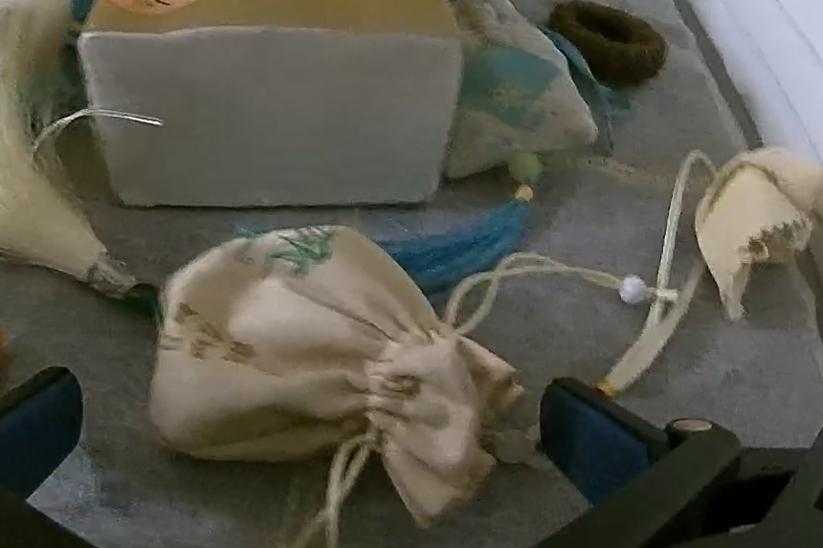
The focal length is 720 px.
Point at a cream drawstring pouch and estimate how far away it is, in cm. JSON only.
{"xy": [298, 345], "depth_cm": 14.1}
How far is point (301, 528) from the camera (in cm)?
14.1
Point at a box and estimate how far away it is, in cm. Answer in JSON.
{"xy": [271, 9], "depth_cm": 17.2}
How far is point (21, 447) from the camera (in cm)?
10.4
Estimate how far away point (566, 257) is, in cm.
19.4
